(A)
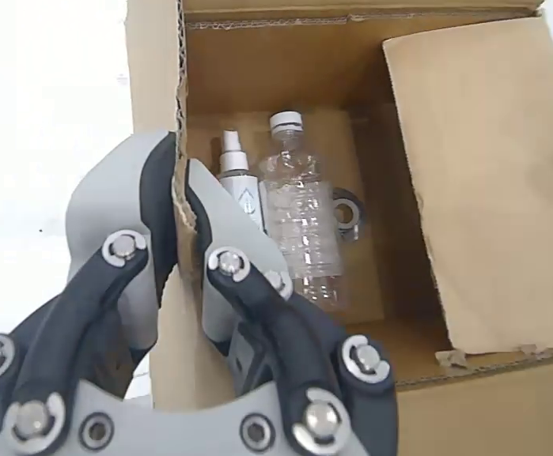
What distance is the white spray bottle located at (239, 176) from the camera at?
The camera is 33.2 cm from the white spray bottle located at (239, 176).

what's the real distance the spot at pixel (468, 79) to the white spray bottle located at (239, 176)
Estimated: 18.1 cm.

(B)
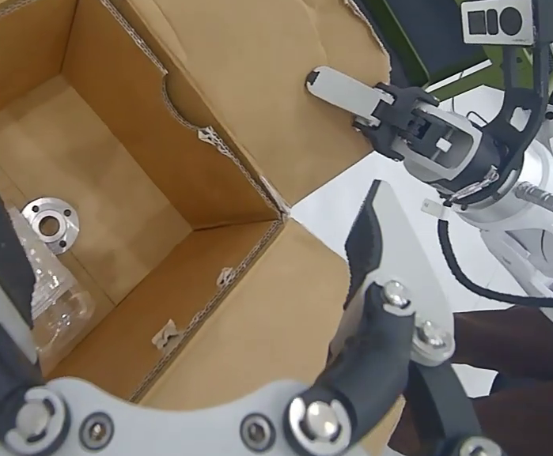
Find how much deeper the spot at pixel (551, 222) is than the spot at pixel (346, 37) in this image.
My estimate is 4.9 cm.

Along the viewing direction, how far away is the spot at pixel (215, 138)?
28.4 cm or so.

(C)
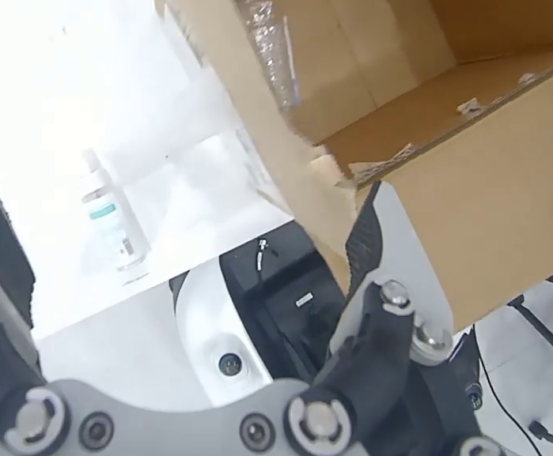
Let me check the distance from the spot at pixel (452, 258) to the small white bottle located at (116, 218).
Close to 30.5 cm.

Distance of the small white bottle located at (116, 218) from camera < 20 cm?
no

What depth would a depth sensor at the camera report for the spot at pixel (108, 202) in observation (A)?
I'd estimate 9.7 cm.

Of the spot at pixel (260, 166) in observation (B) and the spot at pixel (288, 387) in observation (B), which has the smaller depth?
The spot at pixel (288, 387) in observation (B) is closer.

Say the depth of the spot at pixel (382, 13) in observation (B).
Looks like 110.0 cm.

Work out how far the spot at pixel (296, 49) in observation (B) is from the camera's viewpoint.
Close to 26.4 cm.

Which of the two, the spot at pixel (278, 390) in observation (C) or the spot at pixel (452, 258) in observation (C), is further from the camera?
The spot at pixel (452, 258) in observation (C) is the farther one.

